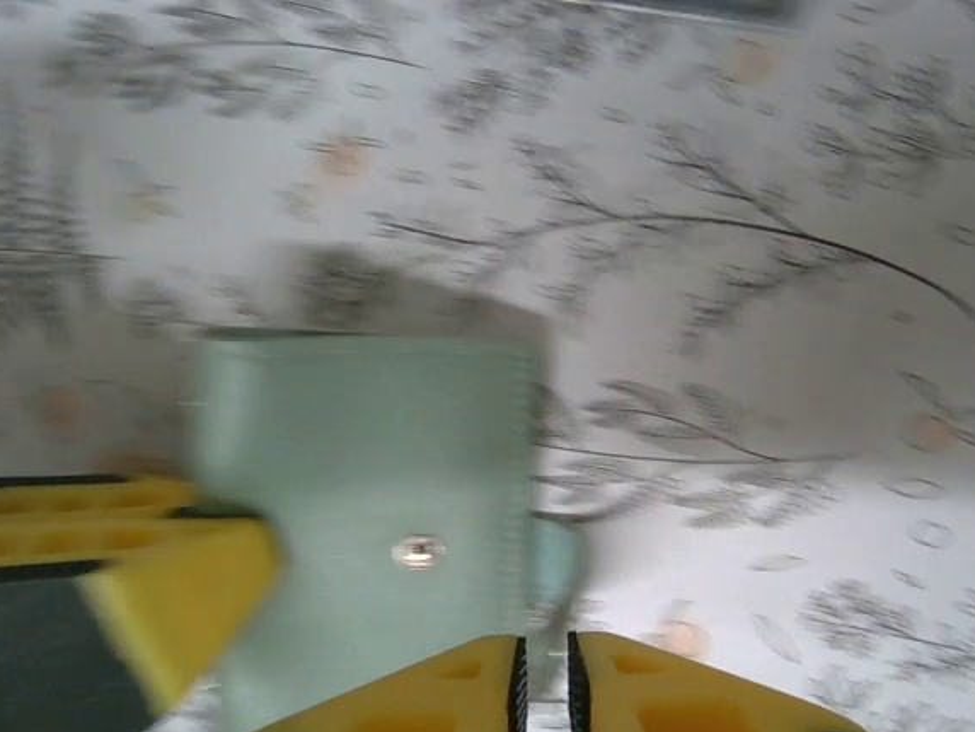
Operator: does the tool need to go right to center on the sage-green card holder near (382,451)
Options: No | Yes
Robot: No
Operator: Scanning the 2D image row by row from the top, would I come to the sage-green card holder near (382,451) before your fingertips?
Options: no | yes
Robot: yes
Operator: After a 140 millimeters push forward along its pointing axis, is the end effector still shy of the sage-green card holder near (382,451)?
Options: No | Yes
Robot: No
